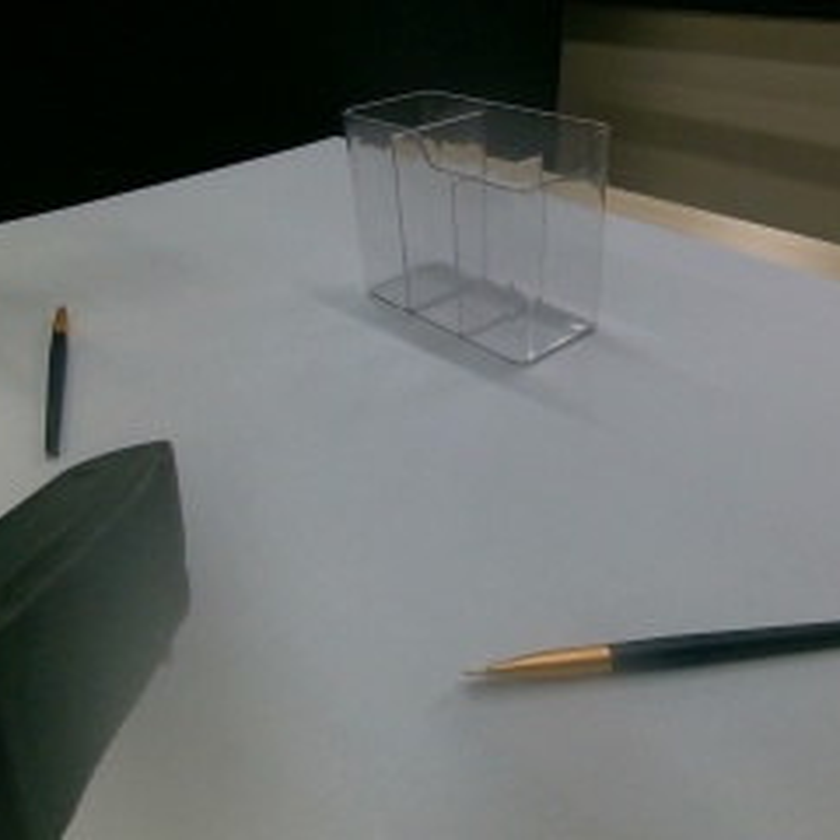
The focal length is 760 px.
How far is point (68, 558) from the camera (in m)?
0.066
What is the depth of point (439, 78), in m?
1.294
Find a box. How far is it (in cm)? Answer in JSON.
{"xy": [484, 183], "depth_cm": 32.2}
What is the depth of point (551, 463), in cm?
29.8
